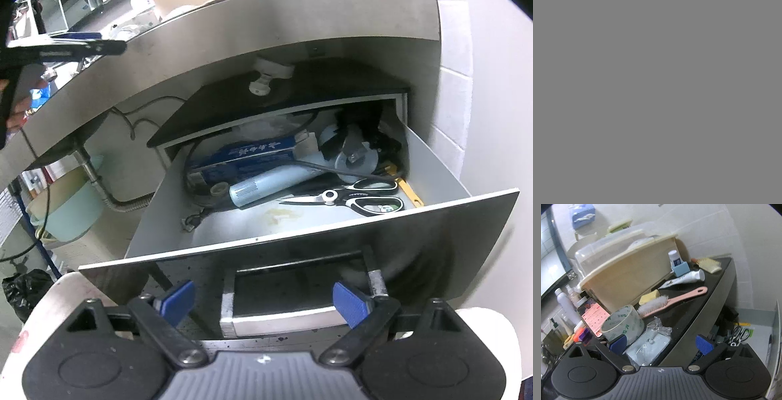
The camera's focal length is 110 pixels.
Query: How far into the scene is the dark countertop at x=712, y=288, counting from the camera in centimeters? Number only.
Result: 22
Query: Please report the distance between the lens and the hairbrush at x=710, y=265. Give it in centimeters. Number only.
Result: 29
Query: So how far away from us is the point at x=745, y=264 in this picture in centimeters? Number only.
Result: 31
